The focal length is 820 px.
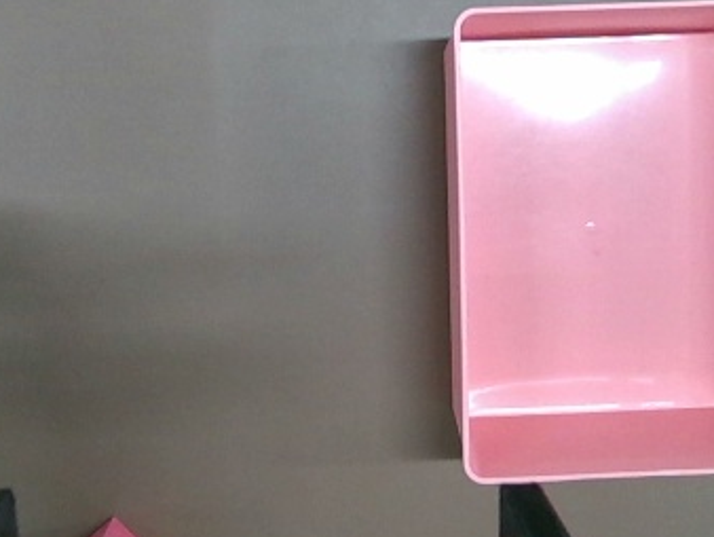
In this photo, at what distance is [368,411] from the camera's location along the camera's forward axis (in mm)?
669

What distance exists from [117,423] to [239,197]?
20.9 cm

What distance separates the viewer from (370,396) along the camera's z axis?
0.67m

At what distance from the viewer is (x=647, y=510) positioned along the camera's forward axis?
69.3 centimetres

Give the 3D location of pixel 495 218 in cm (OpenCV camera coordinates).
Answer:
(10.7, -4.0, 64.4)

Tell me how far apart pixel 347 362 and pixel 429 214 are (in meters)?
0.14

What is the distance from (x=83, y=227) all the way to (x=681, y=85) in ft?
1.57

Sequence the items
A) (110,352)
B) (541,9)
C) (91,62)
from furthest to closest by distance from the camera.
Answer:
1. (110,352)
2. (91,62)
3. (541,9)

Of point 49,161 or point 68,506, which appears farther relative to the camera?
point 68,506

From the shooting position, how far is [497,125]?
63.1 centimetres

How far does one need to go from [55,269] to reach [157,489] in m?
0.20

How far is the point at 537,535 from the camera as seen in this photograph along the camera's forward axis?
0.13m

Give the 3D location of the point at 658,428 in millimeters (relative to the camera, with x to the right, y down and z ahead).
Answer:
(228, 120, 644)

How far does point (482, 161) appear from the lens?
0.64 meters

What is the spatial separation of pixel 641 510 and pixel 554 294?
19.4 cm

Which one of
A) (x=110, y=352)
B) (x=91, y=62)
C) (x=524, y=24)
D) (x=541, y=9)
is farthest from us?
(x=110, y=352)

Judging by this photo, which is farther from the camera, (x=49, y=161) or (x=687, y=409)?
(x=687, y=409)

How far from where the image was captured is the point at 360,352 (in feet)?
2.17

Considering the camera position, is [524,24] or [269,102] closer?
[524,24]

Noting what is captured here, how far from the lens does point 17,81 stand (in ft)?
2.01

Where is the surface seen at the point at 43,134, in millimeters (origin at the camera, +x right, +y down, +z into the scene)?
(-245, -104, 619)

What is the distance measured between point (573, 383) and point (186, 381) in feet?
1.01

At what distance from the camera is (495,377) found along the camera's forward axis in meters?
0.67
